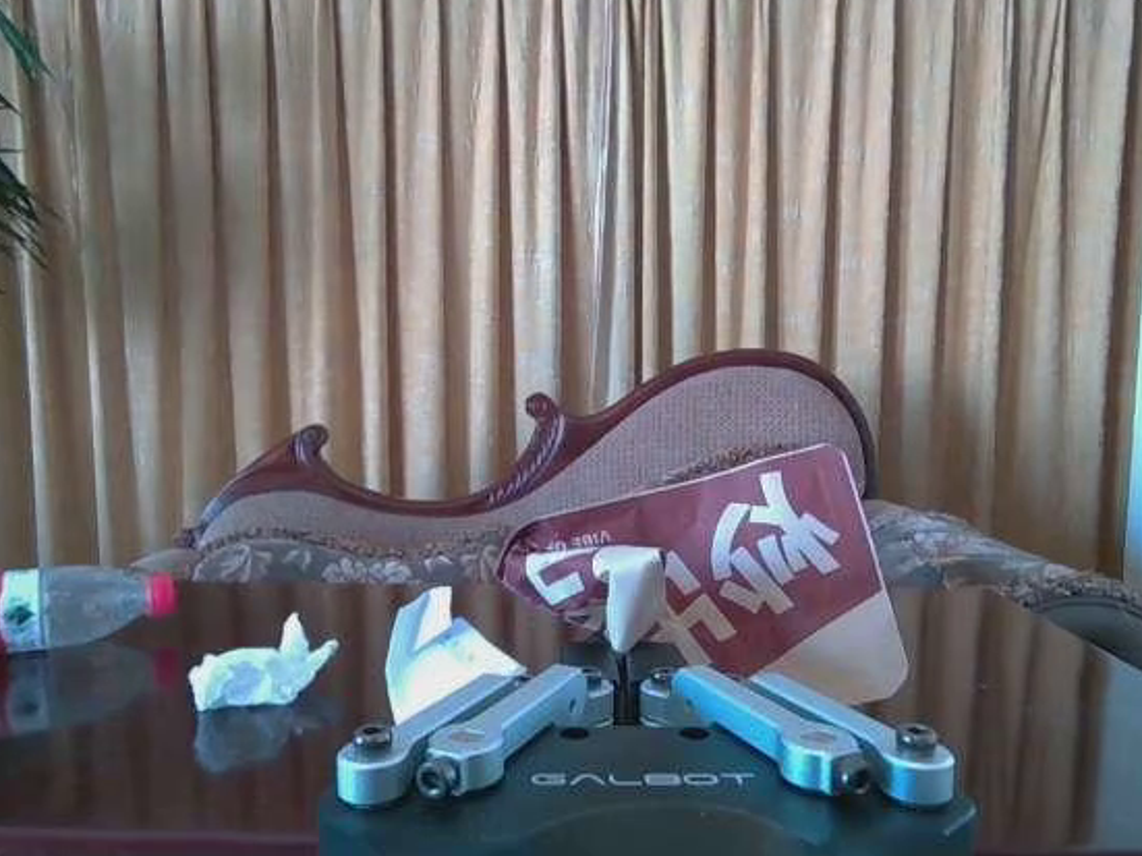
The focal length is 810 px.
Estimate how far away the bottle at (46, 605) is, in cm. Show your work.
Actual size: about 5.9 cm
Opposite edges: (42, 569), (51, 648)
Size in the image = sqrt((51 - 42)^2 + (648 - 569)^2) = 80 px
Depth = focal length * actual size / size in the image = 810 * 5.9 / 80 = 59.7 cm
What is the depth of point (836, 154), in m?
2.430
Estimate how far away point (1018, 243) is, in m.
2.436
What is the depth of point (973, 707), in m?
0.509
